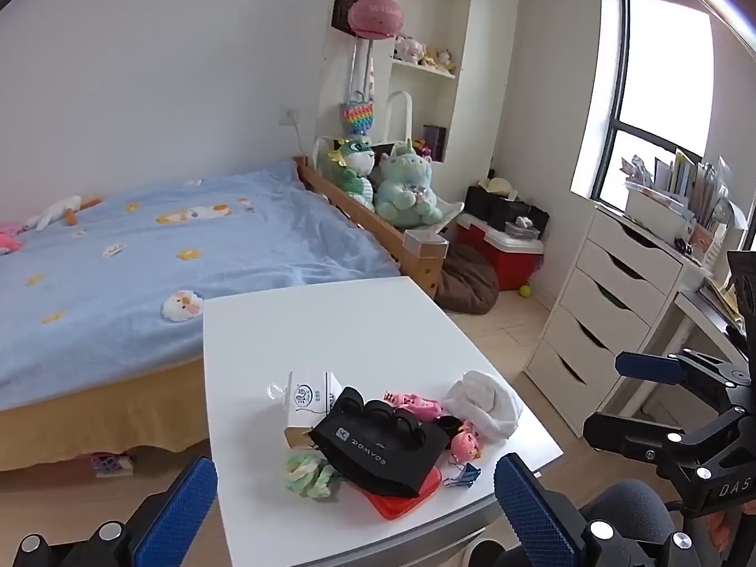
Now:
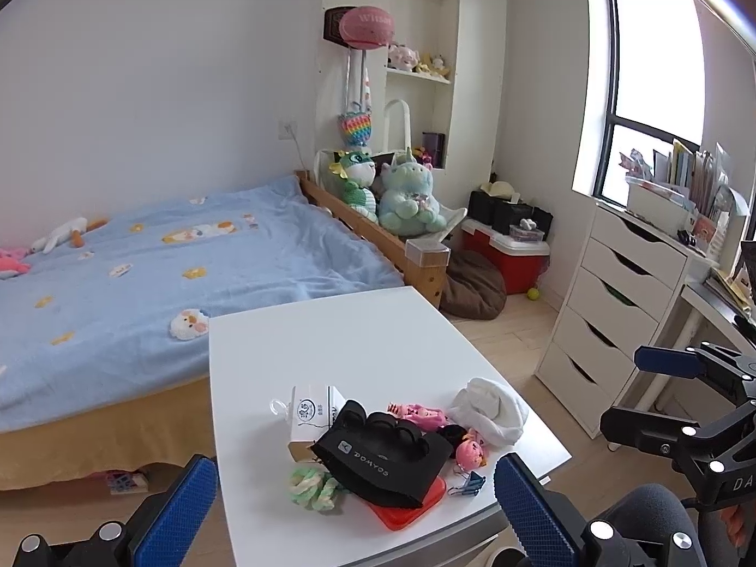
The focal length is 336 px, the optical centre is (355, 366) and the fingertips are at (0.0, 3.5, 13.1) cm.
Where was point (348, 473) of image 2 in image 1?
[345, 460]
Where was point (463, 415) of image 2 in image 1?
[458, 407]
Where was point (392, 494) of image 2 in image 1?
[389, 483]
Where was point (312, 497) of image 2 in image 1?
[308, 484]
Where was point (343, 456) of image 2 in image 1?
[341, 443]
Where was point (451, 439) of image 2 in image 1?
[447, 430]
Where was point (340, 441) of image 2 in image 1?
[338, 428]
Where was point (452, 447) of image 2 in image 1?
[448, 438]
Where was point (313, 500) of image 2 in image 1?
[308, 487]
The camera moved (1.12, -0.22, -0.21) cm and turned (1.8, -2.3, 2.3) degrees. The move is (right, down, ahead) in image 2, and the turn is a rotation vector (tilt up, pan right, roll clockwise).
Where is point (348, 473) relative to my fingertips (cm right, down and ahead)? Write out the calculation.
In image 1: (345, 460)
Lens distortion: too large to triangulate
Estimated depth ≈ 24.9 cm
Right of the camera ≈ -0.6 cm
Down from the camera ≈ 8.2 cm
From the fingertips = (right, down, depth) − fingertips = (-0.6, 8.2, 24.9) − (0.0, 3.5, 13.1) = (-0.6, 4.7, 11.8) cm
Between the fingers? no
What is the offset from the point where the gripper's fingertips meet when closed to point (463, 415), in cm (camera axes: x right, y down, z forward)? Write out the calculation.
In image 1: (458, 407)
Lens distortion: small
Corrected for the turn = (458, 407) rotated by (-1.8, 2.3, -2.3) degrees = (475, 414)
Disparity in x = 475 − 463 = 12 px
Pixels from centre = 475 − 355 = 120 px
Depth = (focal length × move right − pixels from centre × move ahead) / disparity = (336 × 1.12 − 120 × (-0.21)) / 12 = (376.32 − (-25.2)) / 12 = 401.52 / 12 = 33.5 cm
Right of the camera ≈ 11.2 cm
Down from the camera ≈ 5.1 cm
From the fingertips = (right, down, depth) − fingertips = (11.2, 5.1, 33.5) − (0.0, 3.5, 13.1) = (11.2, 1.6, 20.4) cm
Between the fingers? no
